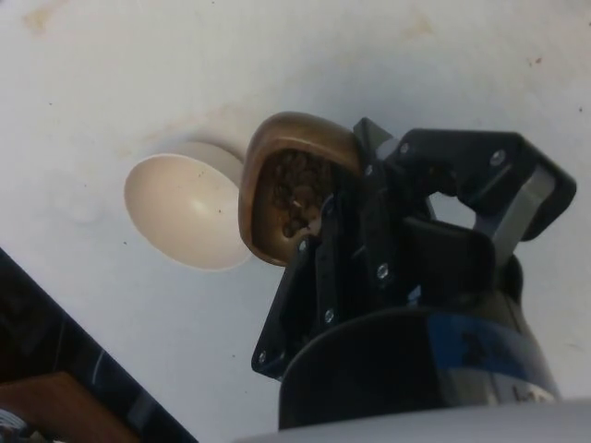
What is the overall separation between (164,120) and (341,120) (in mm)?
152

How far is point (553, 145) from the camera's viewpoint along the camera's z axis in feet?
1.26

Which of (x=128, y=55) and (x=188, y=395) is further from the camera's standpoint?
(x=188, y=395)

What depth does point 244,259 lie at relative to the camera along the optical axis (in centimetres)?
46.5

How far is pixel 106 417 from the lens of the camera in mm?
948

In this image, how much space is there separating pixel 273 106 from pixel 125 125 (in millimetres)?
142

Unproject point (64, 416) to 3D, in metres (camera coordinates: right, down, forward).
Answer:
(-0.408, 0.325, 0.993)

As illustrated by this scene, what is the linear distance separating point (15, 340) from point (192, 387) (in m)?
0.56

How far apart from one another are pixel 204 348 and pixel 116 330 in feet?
0.39

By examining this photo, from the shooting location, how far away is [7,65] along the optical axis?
483 mm

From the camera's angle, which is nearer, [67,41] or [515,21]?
[515,21]

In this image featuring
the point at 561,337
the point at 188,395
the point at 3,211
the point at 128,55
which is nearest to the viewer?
the point at 128,55

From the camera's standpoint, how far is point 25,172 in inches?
22.11

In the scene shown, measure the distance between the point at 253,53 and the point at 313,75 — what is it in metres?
0.05

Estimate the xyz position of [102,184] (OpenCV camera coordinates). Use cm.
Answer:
(-18.7, -4.6, 54.1)

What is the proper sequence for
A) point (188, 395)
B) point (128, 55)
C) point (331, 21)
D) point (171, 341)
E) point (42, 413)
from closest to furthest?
point (331, 21), point (128, 55), point (171, 341), point (188, 395), point (42, 413)

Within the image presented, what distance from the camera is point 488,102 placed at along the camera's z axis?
0.38 meters

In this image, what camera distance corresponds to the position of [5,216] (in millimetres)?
618

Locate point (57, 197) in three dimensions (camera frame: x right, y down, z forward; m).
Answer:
(-0.242, -0.035, 0.572)

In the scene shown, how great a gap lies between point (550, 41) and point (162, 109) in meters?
0.29

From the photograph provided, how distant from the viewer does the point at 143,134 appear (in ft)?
1.59

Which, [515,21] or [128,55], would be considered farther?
[128,55]

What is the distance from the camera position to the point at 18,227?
62.4 centimetres
